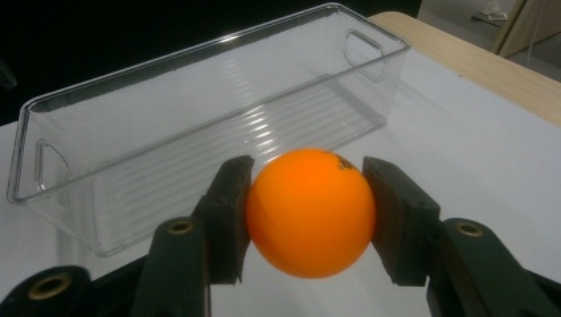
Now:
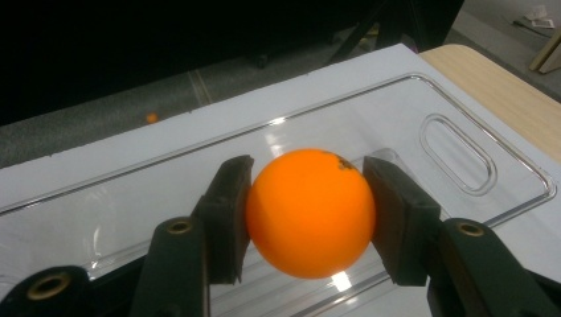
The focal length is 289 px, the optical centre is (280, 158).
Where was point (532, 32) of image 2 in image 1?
[490, 25]
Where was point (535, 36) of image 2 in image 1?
[492, 28]
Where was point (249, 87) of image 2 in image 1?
hidden
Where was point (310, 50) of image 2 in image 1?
hidden
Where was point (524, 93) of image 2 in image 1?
[440, 36]
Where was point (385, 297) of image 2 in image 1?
hidden
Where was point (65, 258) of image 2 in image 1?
[84, 152]
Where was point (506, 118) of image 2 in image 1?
[424, 53]
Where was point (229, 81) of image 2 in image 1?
hidden
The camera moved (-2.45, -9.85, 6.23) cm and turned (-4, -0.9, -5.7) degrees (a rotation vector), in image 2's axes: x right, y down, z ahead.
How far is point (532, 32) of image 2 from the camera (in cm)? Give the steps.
In image 1: (490, 25)
Lens distortion: small
With the camera's turn undone = (490, 25) rotated by (4, 0.9, 5.7) degrees = (518, 21)
Parallax in x = 518 - 532 = -14 px
Pixels from centre = 518 - 280 = 238 px
Depth = (focal length * move right - pixels from centre * move ahead) / parallax = (289 * (-2.45) - 238 * 6.23) / (-14) = (-708.05 - 1482.74) / (-14) = -2190.79 / (-14) = 156.5 cm
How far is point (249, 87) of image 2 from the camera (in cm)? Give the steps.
In image 1: hidden, so can't triangulate
Depth ~ 135.4 cm
